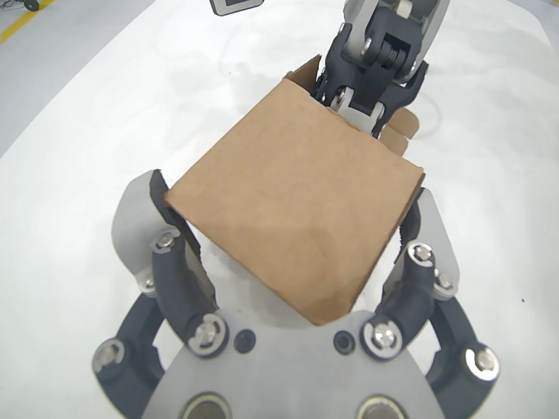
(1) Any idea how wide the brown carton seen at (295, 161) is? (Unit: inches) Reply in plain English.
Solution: The estimated width of the brown carton seen at (295, 161) is 3.3 inches.
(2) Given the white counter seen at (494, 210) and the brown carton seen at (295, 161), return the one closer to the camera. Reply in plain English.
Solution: In the depth comparison of the white counter seen at (494, 210) and the brown carton seen at (295, 161), the closer one is the brown carton.
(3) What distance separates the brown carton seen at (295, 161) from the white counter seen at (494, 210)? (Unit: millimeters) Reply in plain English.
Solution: Straight-line distance, the brown carton seen at (295, 161) to the white counter seen at (494, 210): 207 millimeters.
